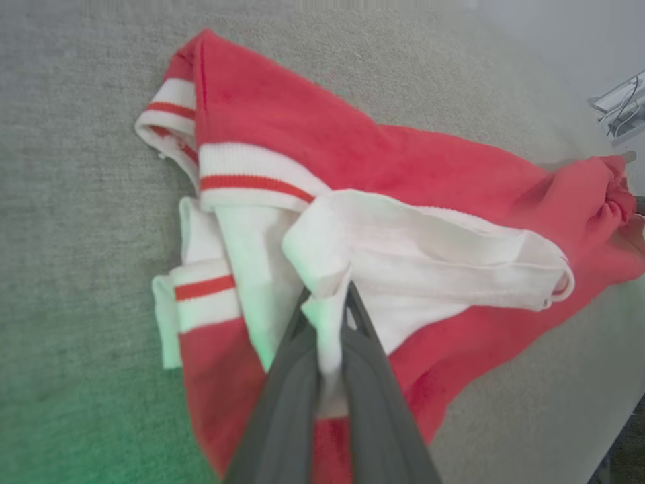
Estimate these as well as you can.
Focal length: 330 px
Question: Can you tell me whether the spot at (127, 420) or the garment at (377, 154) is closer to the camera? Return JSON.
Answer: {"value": "spot at (127, 420)"}

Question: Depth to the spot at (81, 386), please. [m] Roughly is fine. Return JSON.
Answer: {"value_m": 0.09}

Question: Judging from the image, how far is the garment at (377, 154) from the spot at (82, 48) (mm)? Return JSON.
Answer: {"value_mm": 124}

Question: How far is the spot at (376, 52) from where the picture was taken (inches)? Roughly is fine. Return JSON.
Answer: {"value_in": 8}

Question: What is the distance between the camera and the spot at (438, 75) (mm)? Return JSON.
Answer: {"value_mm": 222}

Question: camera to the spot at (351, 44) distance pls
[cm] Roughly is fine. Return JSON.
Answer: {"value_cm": 18}

